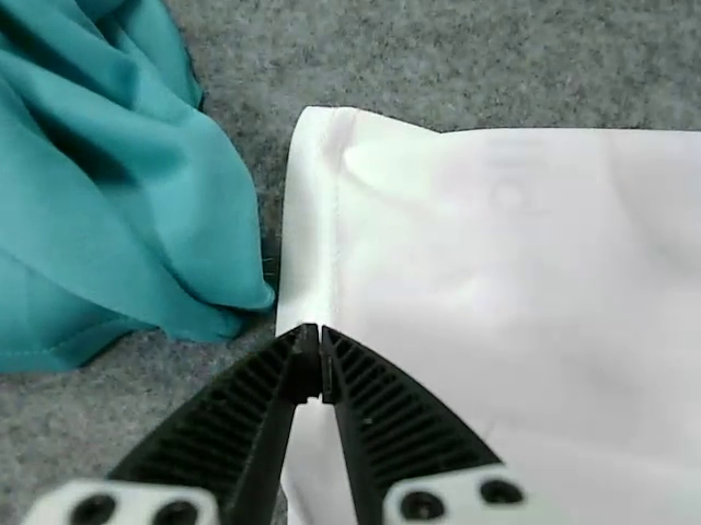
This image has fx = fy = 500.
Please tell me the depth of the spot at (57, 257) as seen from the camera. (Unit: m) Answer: Looks like 0.114 meters.
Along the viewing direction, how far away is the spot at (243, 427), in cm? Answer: That's 9.3 centimeters.
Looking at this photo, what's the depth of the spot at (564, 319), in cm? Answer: Depth: 15.0 centimeters.
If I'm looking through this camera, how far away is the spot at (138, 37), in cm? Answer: Depth: 17.8 centimeters.
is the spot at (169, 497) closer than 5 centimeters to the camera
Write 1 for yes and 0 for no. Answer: 0
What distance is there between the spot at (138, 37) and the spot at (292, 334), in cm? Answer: About 12.5 centimeters apart.
